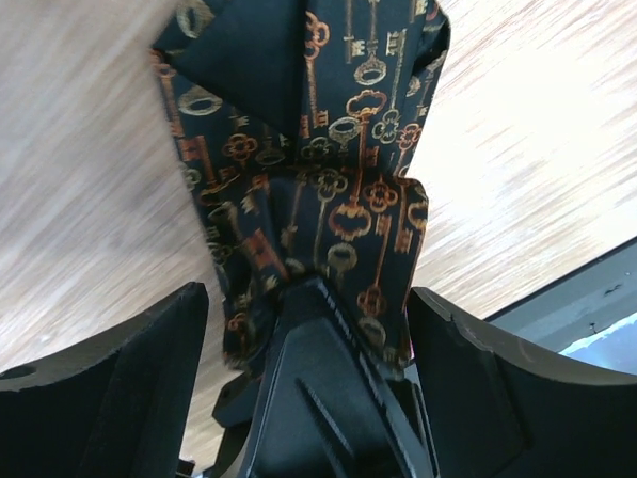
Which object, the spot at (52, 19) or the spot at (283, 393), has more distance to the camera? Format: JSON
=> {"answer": "spot at (283, 393)"}
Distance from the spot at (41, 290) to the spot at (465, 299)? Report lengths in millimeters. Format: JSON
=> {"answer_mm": 216}
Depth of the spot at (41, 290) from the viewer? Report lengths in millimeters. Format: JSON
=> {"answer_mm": 160}
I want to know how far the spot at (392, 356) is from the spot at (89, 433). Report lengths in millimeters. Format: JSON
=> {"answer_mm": 87}
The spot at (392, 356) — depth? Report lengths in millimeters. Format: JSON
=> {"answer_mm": 131}
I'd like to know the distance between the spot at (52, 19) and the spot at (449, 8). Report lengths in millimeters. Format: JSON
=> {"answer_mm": 102}
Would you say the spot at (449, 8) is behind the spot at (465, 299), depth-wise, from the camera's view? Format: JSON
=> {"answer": false}
